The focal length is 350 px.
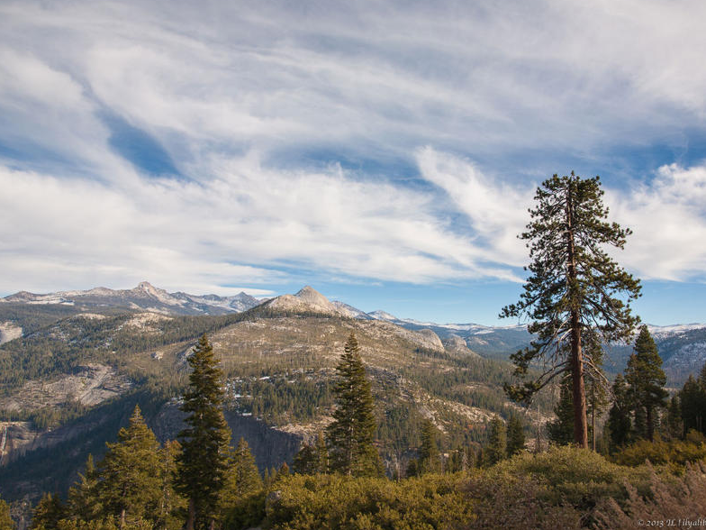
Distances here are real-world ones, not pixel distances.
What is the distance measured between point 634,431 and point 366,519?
49.3m

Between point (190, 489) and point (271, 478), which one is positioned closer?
point (190, 489)

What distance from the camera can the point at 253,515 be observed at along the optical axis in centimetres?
2282

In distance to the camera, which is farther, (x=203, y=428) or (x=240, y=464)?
(x=240, y=464)

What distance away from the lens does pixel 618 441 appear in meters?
42.4

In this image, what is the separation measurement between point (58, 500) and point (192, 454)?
2411 centimetres

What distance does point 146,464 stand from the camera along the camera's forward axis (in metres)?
32.5

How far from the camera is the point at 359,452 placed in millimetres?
37178

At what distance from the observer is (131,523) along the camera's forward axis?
104 ft

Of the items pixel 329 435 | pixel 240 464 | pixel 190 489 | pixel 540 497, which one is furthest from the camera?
pixel 240 464

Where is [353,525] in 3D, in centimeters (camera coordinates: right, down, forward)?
(6, 769, 1041)

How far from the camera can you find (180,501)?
3700 centimetres

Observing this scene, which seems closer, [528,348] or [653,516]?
[653,516]

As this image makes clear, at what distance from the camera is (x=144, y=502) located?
109 feet

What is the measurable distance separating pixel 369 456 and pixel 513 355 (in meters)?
26.0

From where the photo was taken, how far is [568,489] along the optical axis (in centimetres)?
948

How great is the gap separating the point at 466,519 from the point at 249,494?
21.6 m

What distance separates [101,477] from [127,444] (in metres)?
5.08

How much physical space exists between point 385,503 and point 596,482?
617 cm

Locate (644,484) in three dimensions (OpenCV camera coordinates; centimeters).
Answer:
(760, 572, 870)

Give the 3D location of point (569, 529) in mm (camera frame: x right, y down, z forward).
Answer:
(4154, 5058, 6476)

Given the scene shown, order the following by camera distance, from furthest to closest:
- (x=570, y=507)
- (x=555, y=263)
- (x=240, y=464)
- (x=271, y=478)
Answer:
(x=271, y=478), (x=240, y=464), (x=555, y=263), (x=570, y=507)

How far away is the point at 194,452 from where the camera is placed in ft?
92.1
